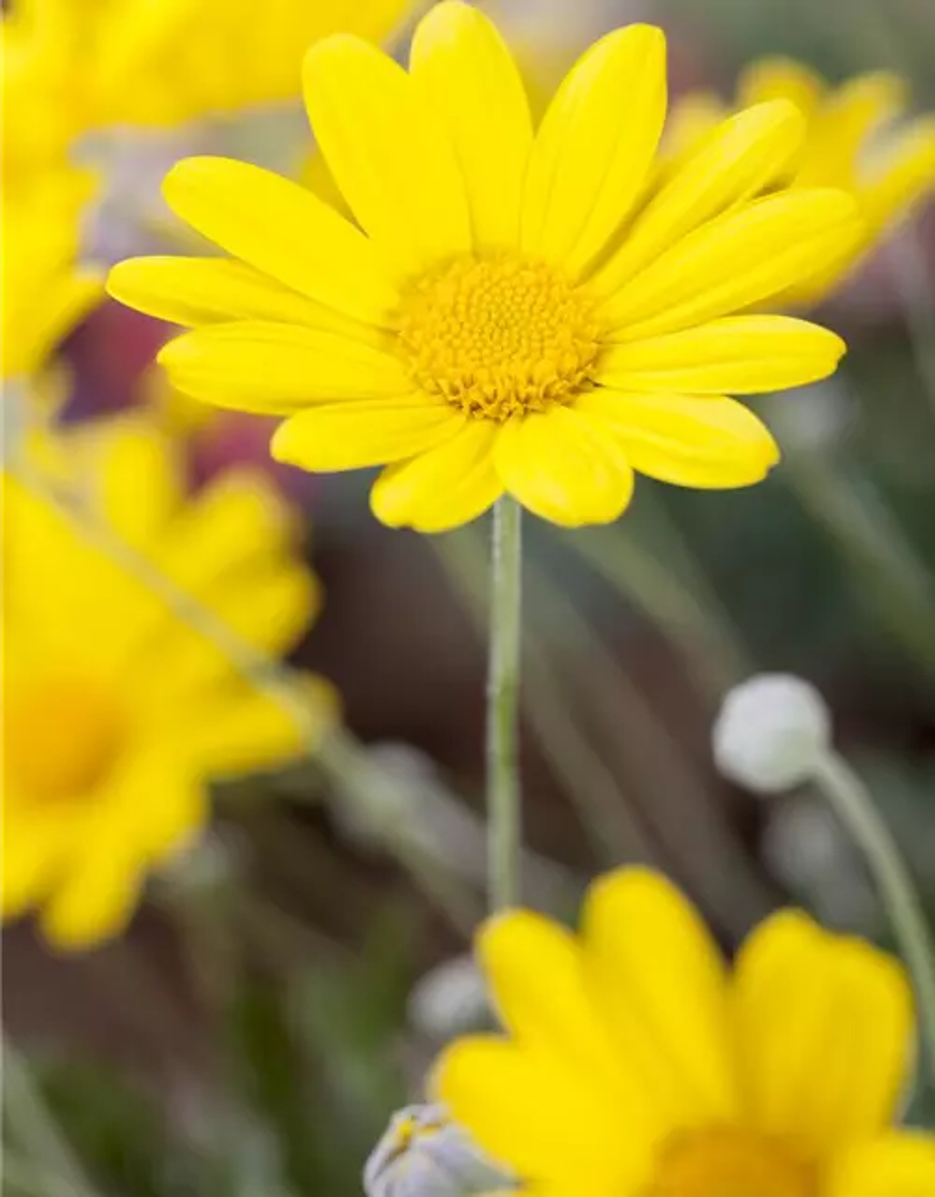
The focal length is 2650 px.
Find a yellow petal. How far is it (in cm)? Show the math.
Pixel: (219, 294)
Opposite edges: (109, 277), (378, 333)
Apparent size = √((378 - 109)² + (333 - 277)²) = 275 px
Real size ≈ 1.7 cm
Depth = focal length × real size / apparent size = 2650 × 1.7 / 275 = 16.4 cm
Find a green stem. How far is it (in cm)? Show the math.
Pixel: (505, 707)
Opposite edges: (498, 909), (505, 498)
Apparent size = √((505 - 498)² + (909 - 498)²) = 411 px
Real size ≈ 2.8 cm
Depth = focal length × real size / apparent size = 2650 × 2.8 / 411 = 18.1 cm
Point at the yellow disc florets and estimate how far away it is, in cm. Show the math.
Pixel: (498, 335)
Opposite edges: (401, 322), (597, 350)
Apparent size = √((597 - 401)² + (350 - 322)²) = 198 px
Real size ≈ 1.3 cm
Depth = focal length × real size / apparent size = 2650 × 1.3 / 198 = 17.4 cm
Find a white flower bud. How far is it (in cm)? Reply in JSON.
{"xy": [771, 732], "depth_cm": 18.2}
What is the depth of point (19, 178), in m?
0.190
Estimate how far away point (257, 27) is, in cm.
19.1
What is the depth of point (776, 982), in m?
0.184
